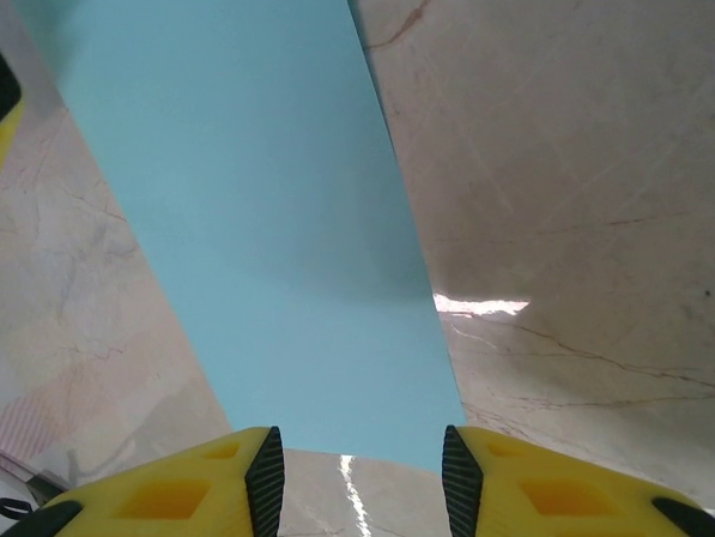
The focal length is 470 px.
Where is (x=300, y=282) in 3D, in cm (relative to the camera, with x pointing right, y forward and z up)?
(-1.6, 12.9, -0.4)

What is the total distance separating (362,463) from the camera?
147mm

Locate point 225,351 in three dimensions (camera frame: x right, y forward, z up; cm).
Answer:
(-4.7, 16.6, -2.9)

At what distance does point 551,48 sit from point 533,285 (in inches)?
1.67

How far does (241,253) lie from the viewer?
0.454 feet

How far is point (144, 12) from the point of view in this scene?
0.12m

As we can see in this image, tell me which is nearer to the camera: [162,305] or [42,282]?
[162,305]

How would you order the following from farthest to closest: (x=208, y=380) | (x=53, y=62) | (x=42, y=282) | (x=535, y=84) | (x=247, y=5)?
(x=42, y=282), (x=208, y=380), (x=53, y=62), (x=247, y=5), (x=535, y=84)

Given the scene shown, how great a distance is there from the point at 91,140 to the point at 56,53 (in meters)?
0.03

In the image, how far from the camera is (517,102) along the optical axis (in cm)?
8.0

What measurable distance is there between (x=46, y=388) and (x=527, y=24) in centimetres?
35.8

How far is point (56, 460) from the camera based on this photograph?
38.3 cm

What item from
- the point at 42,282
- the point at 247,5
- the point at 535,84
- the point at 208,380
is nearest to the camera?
the point at 535,84

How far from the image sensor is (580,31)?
71 mm

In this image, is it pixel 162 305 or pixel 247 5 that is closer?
pixel 247 5

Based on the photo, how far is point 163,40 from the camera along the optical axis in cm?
12.1

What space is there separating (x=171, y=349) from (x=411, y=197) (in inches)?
5.23

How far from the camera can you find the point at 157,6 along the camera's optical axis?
0.12m

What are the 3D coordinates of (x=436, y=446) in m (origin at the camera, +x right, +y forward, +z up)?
(0.021, 0.126, -0.048)

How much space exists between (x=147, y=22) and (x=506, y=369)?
0.12 meters

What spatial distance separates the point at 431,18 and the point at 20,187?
20.4cm

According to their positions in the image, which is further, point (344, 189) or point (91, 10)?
point (91, 10)

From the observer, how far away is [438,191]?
3.74 inches
